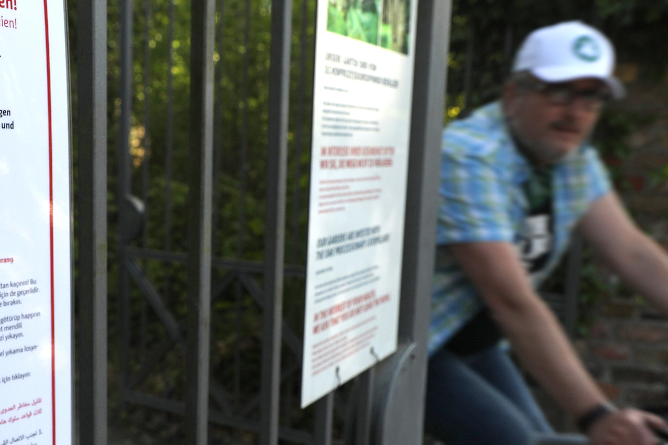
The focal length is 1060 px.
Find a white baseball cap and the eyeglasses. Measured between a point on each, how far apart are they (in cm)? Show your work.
White baseball cap: pixel (568, 55), depth ≈ 191.7 cm
Eyeglasses: pixel (570, 95), depth ≈ 192.0 cm
Gap across the image ≈ 7.1 cm
Depth gap = 192.0 - 191.7 = 0.3 cm
Total distance = sqrt(gap across the image^2 + depth gap^2) = sqrt(7.1^2 + 0.3^2) = 7.1 cm
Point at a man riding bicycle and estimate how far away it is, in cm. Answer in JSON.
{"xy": [499, 305], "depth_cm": 182.3}
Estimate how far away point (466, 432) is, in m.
1.972
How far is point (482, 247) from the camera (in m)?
1.800
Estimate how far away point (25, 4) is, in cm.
86.2
